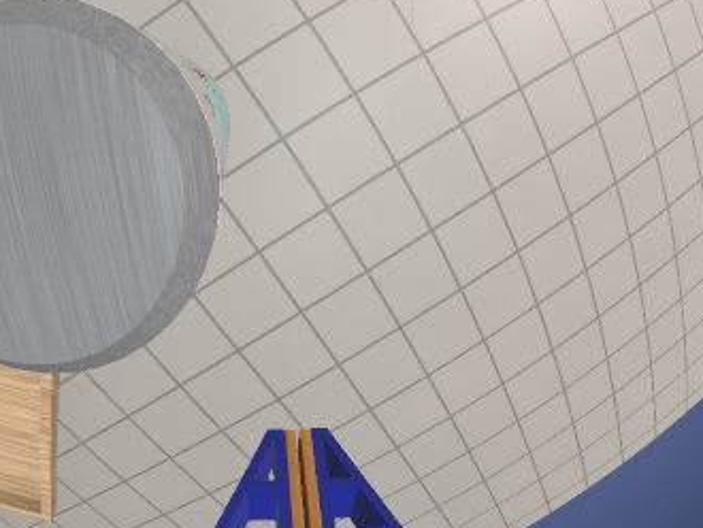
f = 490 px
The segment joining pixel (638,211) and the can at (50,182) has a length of 26.6 centimetres.
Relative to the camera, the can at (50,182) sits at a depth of 4.9 centimetres.
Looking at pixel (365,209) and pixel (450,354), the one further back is pixel (450,354).
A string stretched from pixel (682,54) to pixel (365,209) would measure 19.9 centimetres.
